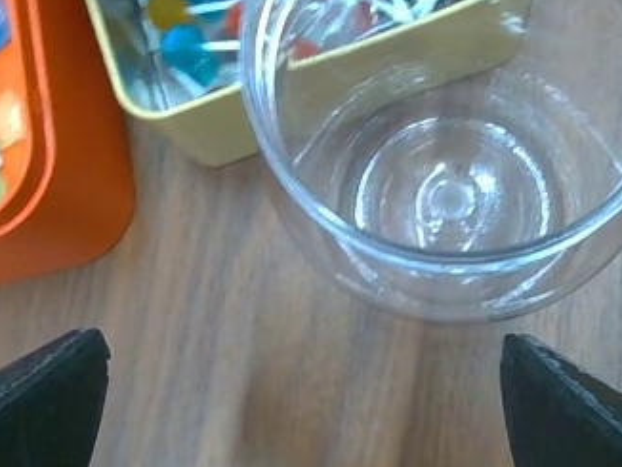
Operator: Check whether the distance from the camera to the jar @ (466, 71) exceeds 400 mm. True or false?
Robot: False.
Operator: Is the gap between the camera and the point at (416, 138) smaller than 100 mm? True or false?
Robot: False.
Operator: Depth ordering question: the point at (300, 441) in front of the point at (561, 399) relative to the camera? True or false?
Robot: False.
